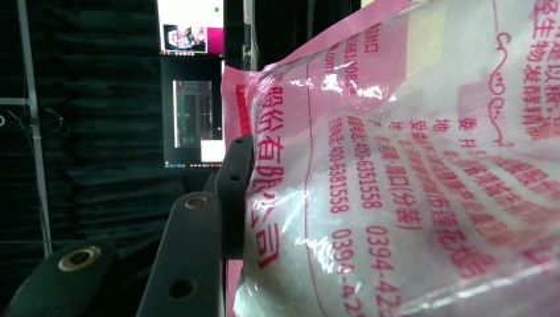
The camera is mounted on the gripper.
Relative to the camera, the lit monitor seen at (192, 99) sits at a depth of 204 cm.
The bag seen at (411, 164) lies at roughly 8 cm from the camera.
Point (238, 226) has a depth from the camera of 9 cm.
The camera's distance to point (38, 250) is greater than its distance to point (445, 86) by 243 cm.
Looking through the camera, point (382, 56) is about 12 cm away.
Between point (37, 35) and point (484, 260), the one that lies farther from the camera is point (37, 35).
The distance from the camera to point (414, 29) comes out to 12 cm.
